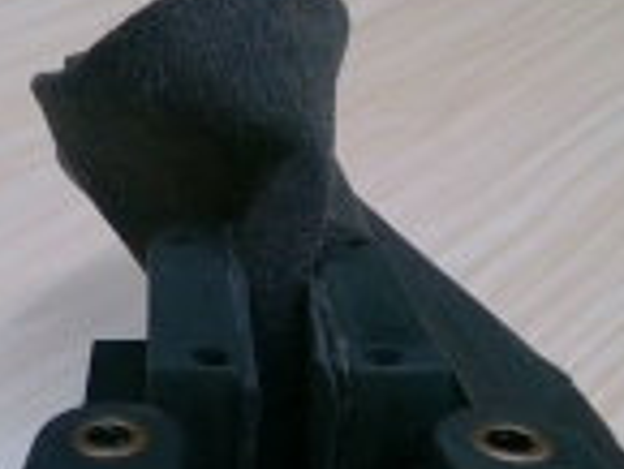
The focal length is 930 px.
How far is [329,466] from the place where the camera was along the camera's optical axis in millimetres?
83

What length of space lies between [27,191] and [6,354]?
0.230 ft

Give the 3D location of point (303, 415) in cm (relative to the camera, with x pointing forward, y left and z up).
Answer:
(9.3, 0.1, -1.8)

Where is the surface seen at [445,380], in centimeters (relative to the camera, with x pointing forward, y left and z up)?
(8.2, -1.1, -1.2)

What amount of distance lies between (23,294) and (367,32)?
7.98 inches

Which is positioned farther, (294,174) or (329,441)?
(294,174)

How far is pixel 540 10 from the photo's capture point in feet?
1.473

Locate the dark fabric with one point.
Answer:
(217, 131)

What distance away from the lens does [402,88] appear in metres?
0.393

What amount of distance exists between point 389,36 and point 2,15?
16.8 centimetres

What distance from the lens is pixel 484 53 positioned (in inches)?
16.50

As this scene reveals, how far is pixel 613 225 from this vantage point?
14.06 inches

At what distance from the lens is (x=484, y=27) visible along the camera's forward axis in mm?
431

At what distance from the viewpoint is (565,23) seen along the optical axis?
0.445m

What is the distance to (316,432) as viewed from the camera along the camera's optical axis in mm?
88

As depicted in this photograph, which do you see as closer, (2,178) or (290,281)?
(290,281)

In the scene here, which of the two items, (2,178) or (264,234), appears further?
(2,178)

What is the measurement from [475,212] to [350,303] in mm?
263
